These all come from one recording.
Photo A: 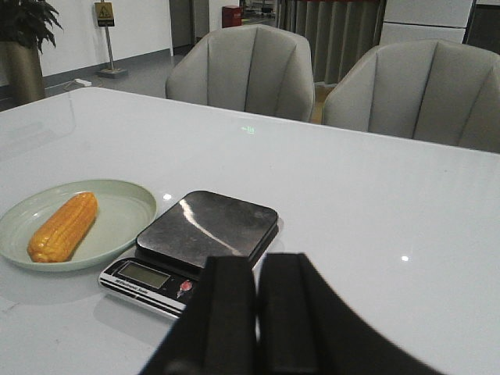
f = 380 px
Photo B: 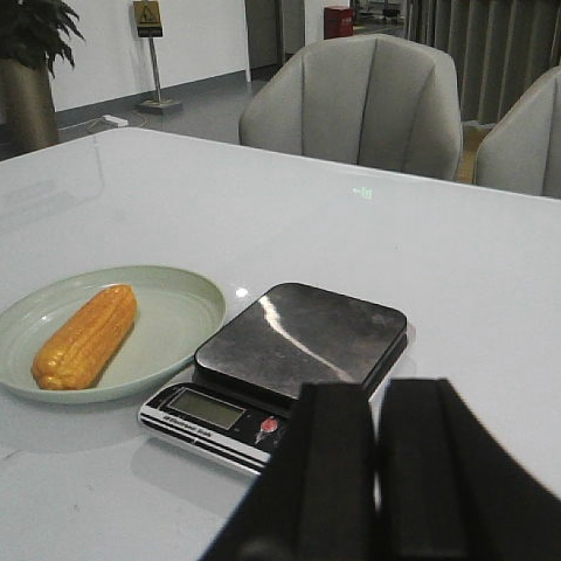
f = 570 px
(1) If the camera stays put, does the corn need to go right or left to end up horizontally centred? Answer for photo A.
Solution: Right
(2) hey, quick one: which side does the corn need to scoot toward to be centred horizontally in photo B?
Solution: Right
